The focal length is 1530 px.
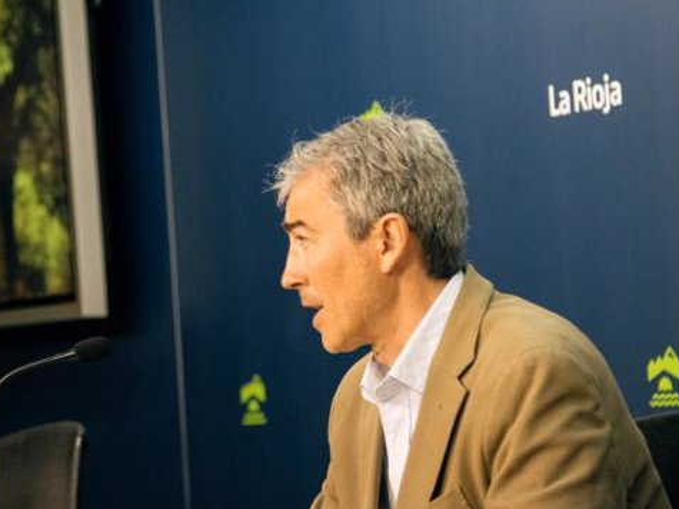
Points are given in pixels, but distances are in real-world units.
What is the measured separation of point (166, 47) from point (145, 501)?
4.37 ft

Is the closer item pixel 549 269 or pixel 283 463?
pixel 549 269

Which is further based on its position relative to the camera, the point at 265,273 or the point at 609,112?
the point at 265,273

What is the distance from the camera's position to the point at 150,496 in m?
4.50

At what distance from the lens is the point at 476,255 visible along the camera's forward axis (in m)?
3.56

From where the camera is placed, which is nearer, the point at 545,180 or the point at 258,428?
the point at 545,180

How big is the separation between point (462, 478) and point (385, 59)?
6.30 feet

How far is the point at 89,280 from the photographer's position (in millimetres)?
4411

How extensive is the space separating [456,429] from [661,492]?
0.29m

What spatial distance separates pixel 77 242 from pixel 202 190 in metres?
0.42

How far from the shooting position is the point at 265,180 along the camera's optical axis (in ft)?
13.5

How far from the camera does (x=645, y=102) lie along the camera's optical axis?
319 cm

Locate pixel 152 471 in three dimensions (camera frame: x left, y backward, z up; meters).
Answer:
(0.55, -4.49, -0.64)

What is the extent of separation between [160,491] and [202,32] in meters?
1.34

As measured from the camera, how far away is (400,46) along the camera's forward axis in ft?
12.3

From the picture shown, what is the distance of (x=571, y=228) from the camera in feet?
11.0

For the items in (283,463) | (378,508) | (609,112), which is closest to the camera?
(378,508)

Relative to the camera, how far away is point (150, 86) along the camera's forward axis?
445 cm

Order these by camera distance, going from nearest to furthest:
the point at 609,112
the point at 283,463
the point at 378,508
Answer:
the point at 378,508
the point at 609,112
the point at 283,463

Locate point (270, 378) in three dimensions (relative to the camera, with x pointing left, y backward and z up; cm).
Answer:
(19, -414, -34)

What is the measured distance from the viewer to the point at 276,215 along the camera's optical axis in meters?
4.12

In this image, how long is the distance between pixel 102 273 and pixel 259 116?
701mm

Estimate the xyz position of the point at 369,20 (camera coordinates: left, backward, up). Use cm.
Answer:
(-7, -383, 58)
